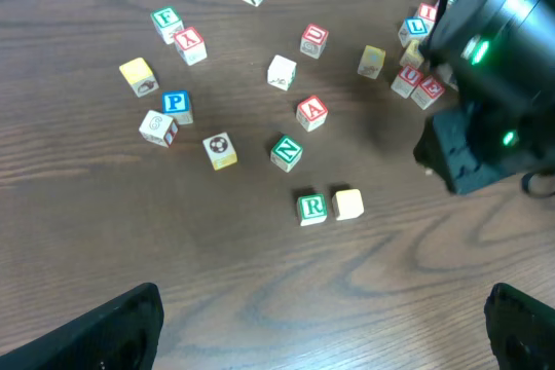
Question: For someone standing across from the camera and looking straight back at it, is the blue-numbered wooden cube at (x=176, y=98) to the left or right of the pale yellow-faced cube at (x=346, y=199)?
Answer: right

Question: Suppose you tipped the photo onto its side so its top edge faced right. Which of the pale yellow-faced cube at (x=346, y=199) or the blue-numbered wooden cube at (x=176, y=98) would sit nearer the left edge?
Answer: the pale yellow-faced cube

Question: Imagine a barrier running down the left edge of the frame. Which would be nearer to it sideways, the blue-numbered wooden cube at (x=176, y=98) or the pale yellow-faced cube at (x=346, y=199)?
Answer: the blue-numbered wooden cube

